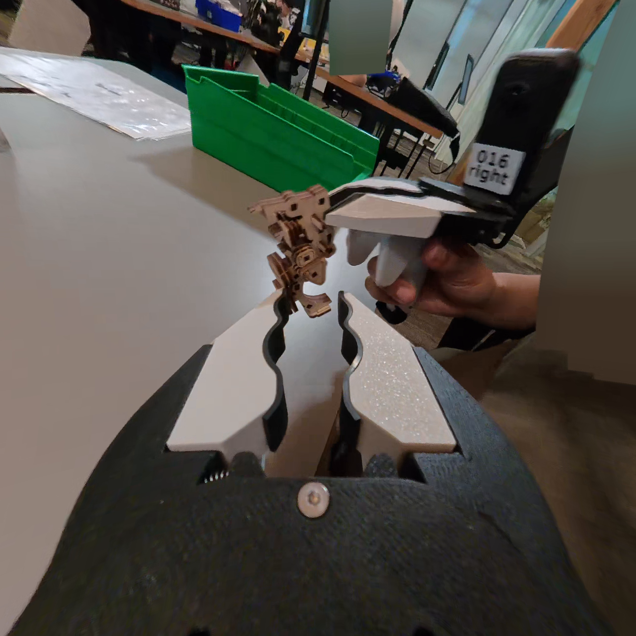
The wooden model at <299, 247> further away than the grey table at <103, 240>? Answer: no
Quick one: the point at <304, 363> or the green bin at <275, 131>, which is farther out from the camera? Answer: the green bin at <275, 131>
Say the depth of the point at <439, 408>. I need it in millimetres. Answer: 72 millimeters
Hey, which is nearer the camera, the point at <443, 95> or the point at <509, 169>? Answer: the point at <509, 169>
Depth estimate for the point at <520, 247>, please. I need it in millimetres. Answer: 3456 millimeters
Where along the depth axis is the point at <340, 369>, counting from the camera? I need it in millimetres. Answer: 251 millimeters
Judge whether the point at <34, 390> lies more than 75 millimeters away from the camera. Answer: yes
